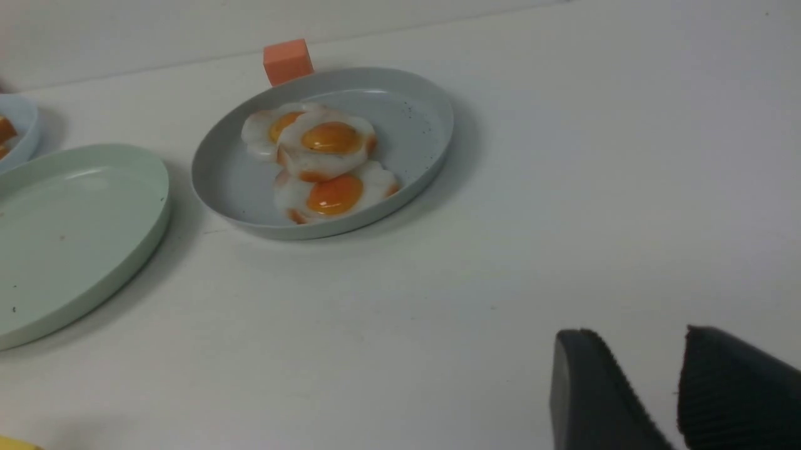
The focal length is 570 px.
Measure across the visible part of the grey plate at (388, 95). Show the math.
Real span ~ 18.6 cm
Opposite edges: (198, 196), (452, 111)
Apparent span = sqrt((452 - 198)**2 + (196 - 111)**2) = 268 px
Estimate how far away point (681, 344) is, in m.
0.264
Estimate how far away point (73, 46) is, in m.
0.563
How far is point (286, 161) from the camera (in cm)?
38.6
